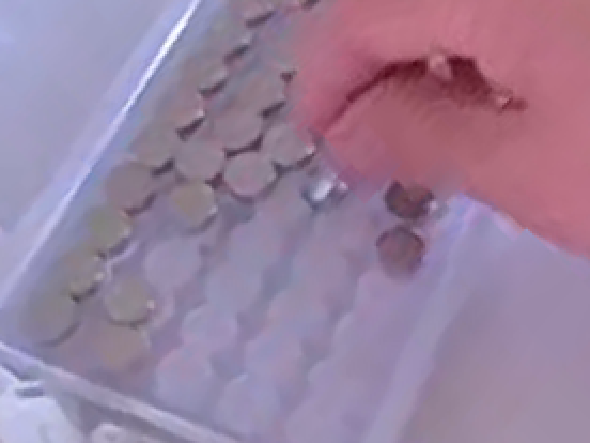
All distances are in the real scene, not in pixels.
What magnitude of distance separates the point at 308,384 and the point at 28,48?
0.375ft

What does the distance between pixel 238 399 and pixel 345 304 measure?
3.0cm

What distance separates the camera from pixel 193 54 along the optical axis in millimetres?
357

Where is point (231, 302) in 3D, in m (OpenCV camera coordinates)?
(-0.013, 0.017, 0.327)

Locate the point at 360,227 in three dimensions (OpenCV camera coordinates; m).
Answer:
(0.014, 0.001, 0.330)

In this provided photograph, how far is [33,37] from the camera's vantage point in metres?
0.371

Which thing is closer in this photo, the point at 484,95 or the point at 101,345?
the point at 484,95

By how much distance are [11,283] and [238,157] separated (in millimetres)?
56

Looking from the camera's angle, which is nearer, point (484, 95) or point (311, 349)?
point (484, 95)

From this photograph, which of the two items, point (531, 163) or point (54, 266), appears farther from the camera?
point (54, 266)

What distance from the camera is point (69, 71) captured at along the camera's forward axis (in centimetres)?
36.4

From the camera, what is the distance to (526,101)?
27.1 cm

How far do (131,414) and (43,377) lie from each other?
20 mm

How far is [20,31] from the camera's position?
37.3 centimetres

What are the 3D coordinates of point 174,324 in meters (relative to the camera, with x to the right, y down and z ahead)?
(-0.025, 0.022, 0.324)

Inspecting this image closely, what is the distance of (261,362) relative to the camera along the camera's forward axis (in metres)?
0.320

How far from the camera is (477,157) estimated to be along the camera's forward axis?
0.929ft

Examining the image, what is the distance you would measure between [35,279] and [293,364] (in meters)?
0.059

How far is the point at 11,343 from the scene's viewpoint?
0.321m

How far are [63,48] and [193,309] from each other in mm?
81

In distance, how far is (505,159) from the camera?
27.8 cm
